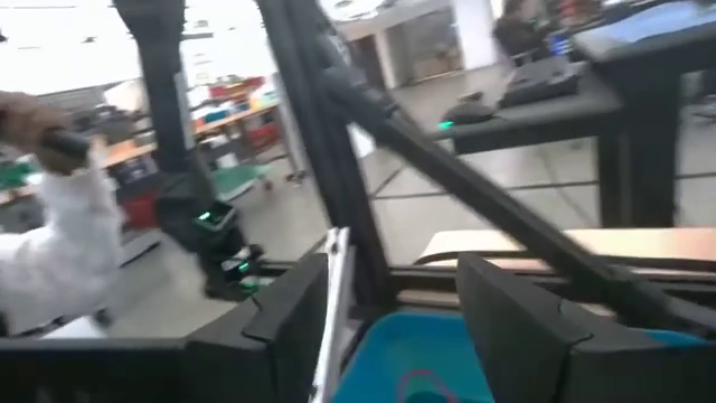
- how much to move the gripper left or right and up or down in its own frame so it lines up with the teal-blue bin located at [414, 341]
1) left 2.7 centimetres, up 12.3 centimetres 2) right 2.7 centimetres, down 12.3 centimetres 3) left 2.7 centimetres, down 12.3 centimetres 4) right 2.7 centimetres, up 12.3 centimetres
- 2
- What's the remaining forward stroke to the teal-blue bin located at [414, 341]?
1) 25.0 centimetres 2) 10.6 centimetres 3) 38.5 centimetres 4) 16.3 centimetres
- 2
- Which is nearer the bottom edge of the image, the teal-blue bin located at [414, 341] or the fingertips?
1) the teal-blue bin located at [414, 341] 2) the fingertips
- 1
